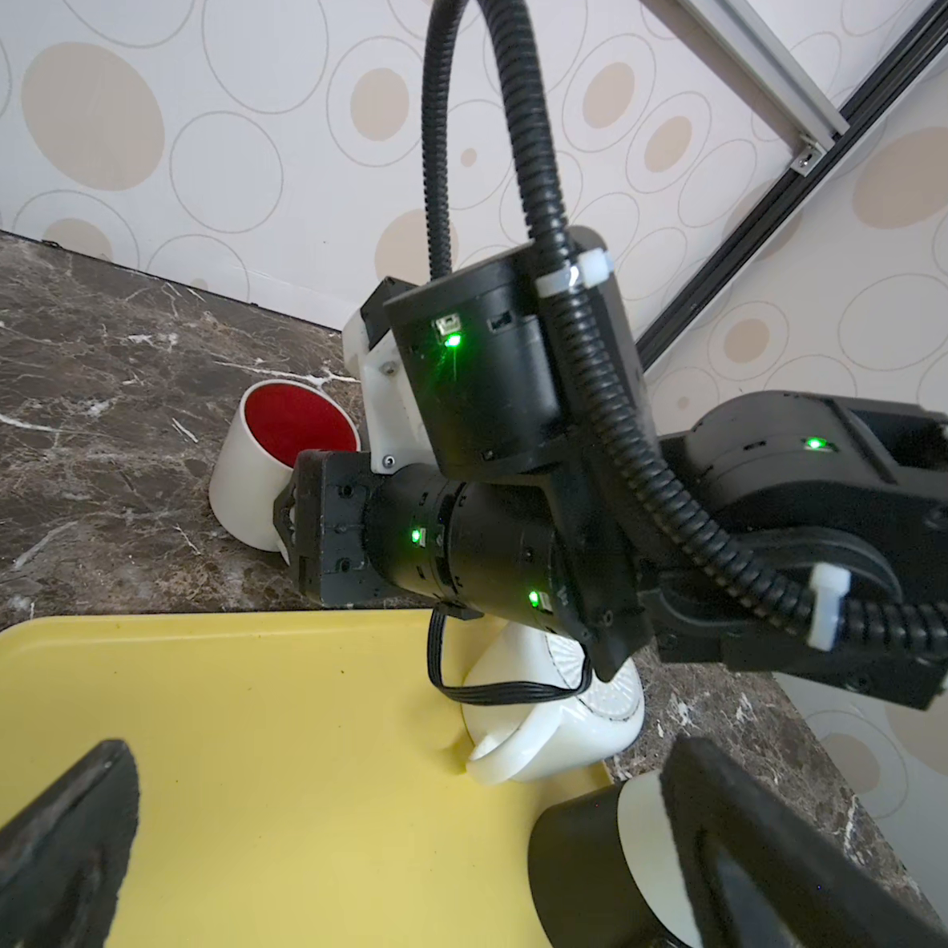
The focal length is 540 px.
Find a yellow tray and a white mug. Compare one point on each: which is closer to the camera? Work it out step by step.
Yellow tray: pixel (320, 829), depth ≈ 27.9 cm
White mug: pixel (283, 418), depth ≈ 38.3 cm
Depths: 27.9 < 38.3
Answer: yellow tray
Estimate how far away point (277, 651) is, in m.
0.33
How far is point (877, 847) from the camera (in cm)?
50.2
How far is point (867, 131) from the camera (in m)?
0.65
